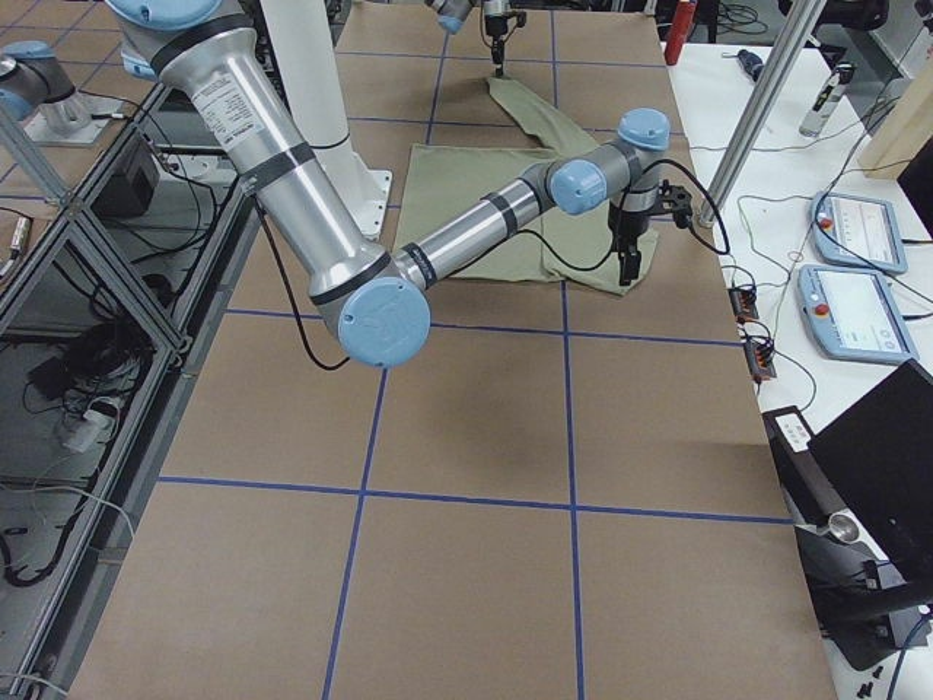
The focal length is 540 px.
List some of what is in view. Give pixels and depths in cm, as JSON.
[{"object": "aluminium frame post", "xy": [799, 25], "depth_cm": 101.4}, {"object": "red bottle", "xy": [680, 31], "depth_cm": 200.9}, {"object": "black monitor and stand", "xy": [857, 490], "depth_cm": 93.7}, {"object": "clear spray bottle", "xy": [822, 104], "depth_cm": 177.1}]
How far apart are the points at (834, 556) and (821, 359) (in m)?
0.511
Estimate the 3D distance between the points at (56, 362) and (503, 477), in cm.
191.4
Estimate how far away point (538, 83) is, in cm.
186.2
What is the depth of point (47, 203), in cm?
150.8
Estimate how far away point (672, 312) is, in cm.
127.3
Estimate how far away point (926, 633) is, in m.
0.972
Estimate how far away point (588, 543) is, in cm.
97.1
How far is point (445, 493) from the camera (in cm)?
102.4
